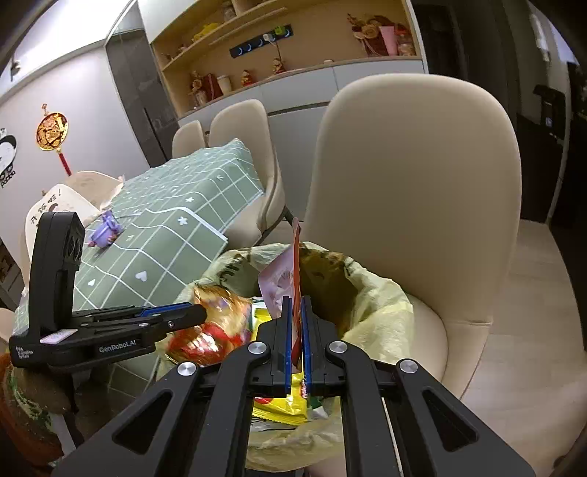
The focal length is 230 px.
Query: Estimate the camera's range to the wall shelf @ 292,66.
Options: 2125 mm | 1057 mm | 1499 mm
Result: 1057 mm
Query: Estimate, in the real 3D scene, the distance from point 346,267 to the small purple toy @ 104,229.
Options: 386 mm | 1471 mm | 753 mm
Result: 386 mm
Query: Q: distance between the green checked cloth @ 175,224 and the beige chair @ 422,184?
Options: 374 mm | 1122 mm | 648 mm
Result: 374 mm
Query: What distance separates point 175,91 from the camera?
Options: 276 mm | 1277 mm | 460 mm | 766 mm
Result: 1277 mm
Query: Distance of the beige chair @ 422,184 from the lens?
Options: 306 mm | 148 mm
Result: 306 mm
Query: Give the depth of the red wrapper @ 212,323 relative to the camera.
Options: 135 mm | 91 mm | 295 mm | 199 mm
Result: 199 mm
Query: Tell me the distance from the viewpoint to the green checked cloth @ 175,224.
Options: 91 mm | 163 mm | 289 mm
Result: 289 mm
